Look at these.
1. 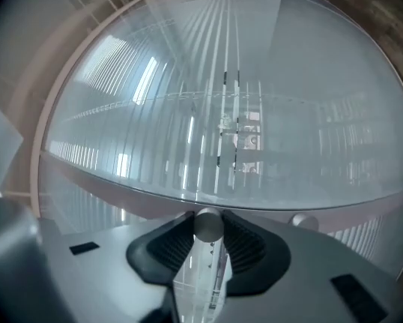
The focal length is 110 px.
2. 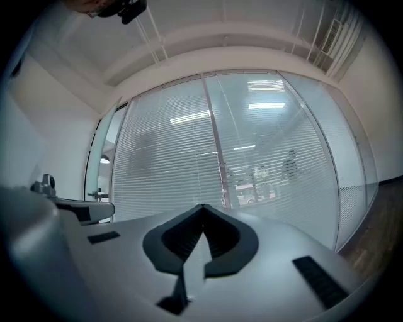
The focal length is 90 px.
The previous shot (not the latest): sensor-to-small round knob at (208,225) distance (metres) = 0.108
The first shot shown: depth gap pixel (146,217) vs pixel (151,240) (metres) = 0.071
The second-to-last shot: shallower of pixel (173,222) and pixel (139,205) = pixel (173,222)
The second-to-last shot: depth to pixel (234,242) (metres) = 0.081
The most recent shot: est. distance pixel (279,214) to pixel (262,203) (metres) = 0.160
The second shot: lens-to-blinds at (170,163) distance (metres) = 0.724
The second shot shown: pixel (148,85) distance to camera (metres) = 1.112
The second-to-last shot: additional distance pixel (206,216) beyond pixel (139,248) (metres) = 0.064
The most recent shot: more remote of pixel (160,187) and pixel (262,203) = pixel (160,187)
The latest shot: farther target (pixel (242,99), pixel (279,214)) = pixel (242,99)
